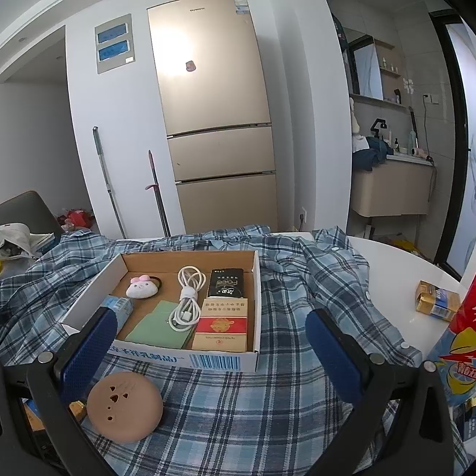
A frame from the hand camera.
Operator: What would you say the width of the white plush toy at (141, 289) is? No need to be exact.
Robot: About 0.05 meters.
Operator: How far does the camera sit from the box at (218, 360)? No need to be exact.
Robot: Maybe 0.19 meters.
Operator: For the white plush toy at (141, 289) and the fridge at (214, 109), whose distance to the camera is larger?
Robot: The more distant is the fridge.
